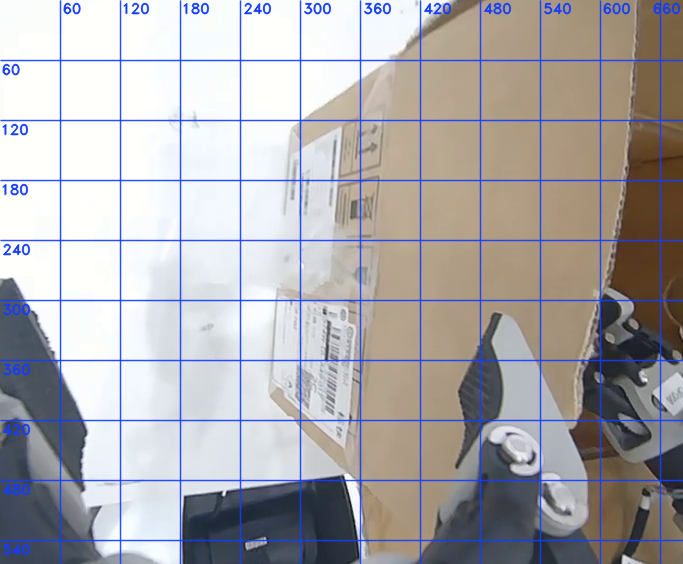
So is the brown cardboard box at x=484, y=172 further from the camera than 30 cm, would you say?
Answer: Nope
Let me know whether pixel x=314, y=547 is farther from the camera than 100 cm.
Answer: Nope
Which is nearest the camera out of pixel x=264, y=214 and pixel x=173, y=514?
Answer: Pixel x=264, y=214
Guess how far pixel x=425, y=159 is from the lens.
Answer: 21.0 cm
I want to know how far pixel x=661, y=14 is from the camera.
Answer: 22.1 cm
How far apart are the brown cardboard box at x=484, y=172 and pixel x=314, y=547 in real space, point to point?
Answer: 87.0 cm
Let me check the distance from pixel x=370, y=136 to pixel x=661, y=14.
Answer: 13.9 cm
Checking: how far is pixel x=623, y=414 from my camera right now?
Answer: 32.0 cm
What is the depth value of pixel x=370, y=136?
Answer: 25.4 cm
